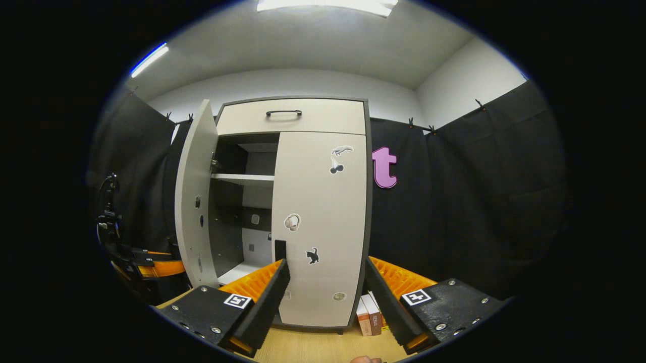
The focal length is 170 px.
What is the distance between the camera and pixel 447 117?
1154 mm

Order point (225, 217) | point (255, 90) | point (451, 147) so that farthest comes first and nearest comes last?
point (255, 90), point (451, 147), point (225, 217)

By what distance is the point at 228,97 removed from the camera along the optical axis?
1468 millimetres

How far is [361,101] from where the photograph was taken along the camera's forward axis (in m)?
0.490

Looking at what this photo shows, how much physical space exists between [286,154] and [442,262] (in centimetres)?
109.4

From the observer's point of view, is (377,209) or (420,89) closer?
(377,209)

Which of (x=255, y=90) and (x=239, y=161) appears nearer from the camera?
(x=239, y=161)

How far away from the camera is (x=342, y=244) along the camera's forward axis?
401 mm

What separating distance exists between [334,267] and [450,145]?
1071mm

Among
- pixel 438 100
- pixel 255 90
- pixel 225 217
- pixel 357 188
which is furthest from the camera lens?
pixel 255 90

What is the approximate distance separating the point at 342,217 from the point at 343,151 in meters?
0.204

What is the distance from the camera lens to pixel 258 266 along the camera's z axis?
0.628 metres

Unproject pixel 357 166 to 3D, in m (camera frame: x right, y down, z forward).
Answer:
(0.091, -0.060, 0.430)

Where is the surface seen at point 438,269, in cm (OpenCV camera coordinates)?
(73.0, 61.0, 69.7)

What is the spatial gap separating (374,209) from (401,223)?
0.669 ft

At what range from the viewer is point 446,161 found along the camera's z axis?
0.837 m

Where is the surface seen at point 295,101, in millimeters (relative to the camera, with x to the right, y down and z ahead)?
(-100, -333, 488)

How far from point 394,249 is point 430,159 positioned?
734mm

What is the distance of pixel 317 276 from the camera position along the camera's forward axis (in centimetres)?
38.8

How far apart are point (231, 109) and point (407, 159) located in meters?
0.992

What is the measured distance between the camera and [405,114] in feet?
5.269

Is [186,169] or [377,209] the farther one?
[377,209]

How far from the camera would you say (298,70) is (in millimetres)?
1608
